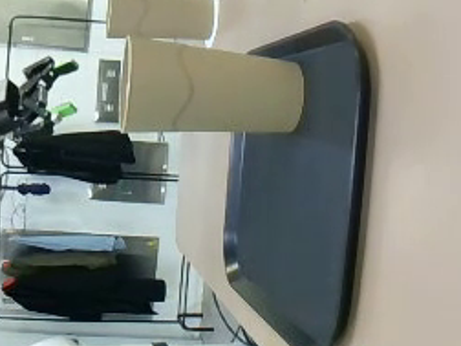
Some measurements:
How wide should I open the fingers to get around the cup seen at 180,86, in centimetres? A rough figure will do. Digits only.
7

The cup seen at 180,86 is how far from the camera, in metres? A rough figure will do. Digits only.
0.55

